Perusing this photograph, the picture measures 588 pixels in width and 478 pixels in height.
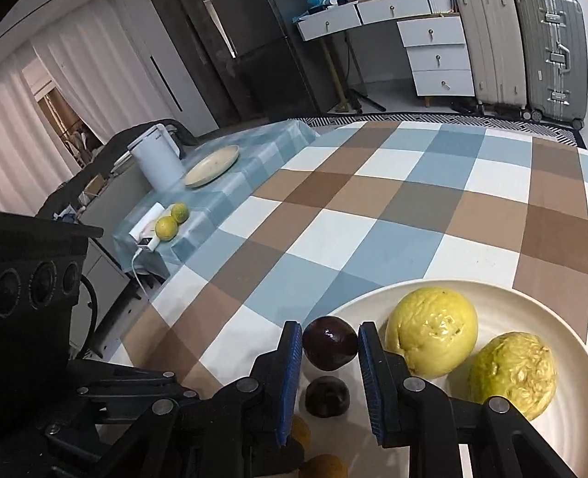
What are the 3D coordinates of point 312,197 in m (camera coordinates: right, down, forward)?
(0.021, -0.048, 0.327)

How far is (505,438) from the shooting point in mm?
40

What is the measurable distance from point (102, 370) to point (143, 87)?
3.678 metres

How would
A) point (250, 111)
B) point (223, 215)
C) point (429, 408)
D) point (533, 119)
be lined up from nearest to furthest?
point (429, 408) < point (223, 215) < point (533, 119) < point (250, 111)

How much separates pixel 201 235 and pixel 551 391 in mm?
670

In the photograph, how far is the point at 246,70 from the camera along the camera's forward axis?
200.3 centimetres

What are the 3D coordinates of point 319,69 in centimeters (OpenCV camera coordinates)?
(14.7, -123.8, 179.2)

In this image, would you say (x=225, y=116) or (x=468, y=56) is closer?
(x=468, y=56)

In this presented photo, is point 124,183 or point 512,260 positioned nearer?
point 512,260

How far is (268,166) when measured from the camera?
786 mm

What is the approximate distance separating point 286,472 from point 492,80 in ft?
5.569

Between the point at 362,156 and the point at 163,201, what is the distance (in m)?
0.746

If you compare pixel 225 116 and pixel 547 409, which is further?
pixel 225 116

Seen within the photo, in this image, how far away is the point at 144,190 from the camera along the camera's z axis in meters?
1.112

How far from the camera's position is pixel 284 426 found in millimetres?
67

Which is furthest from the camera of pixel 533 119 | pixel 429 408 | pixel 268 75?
pixel 268 75

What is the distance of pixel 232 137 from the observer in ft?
3.523

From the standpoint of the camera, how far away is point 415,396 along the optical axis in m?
0.065

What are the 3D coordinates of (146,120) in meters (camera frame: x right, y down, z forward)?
(-1.827, -1.459, 2.904)

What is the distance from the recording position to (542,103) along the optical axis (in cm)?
90.7

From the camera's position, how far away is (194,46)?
2.106 metres

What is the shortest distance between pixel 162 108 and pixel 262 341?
12.021 ft

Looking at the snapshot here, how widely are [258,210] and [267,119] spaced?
2.210 meters
